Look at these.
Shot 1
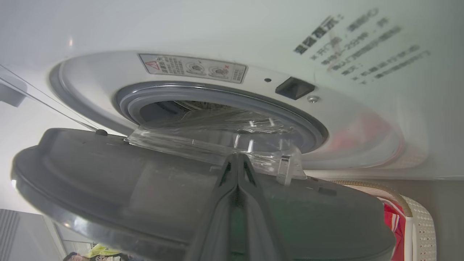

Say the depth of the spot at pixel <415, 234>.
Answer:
26.5 cm, roughly.
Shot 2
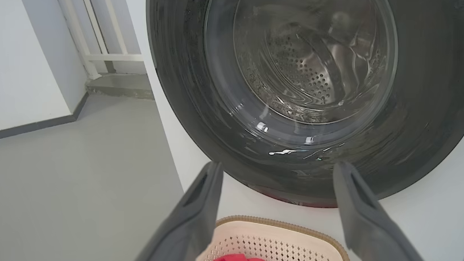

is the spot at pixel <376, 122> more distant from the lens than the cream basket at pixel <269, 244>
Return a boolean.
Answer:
false
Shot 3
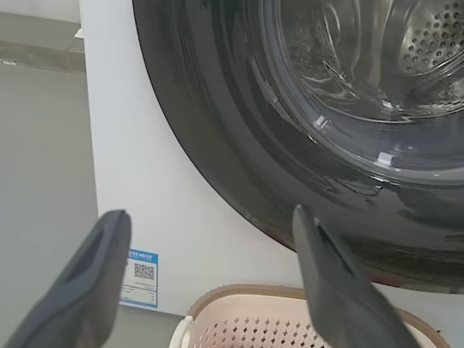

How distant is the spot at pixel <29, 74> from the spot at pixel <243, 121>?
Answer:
Roughly 95.6 cm in a straight line.
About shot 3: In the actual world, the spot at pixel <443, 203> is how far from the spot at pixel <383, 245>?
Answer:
6.4 cm
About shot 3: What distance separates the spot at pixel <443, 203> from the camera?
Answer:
Maybe 38.2 cm.
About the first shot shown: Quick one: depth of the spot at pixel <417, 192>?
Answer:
It's 30.2 cm away.
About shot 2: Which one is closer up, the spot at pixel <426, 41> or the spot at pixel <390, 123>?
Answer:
The nearer one is the spot at pixel <426, 41>.
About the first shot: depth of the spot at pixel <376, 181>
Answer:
The camera is 34.0 cm from the spot at pixel <376, 181>.
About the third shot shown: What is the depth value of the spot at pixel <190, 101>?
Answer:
It's about 35.4 cm away.
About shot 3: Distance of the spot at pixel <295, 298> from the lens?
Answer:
The depth is 48.6 cm.
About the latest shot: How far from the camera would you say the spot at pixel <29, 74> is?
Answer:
Maybe 111.7 cm.
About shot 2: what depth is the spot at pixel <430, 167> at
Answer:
Somewhere near 30.9 cm.
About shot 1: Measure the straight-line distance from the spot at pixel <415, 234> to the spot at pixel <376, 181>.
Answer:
My estimate is 10.2 cm.
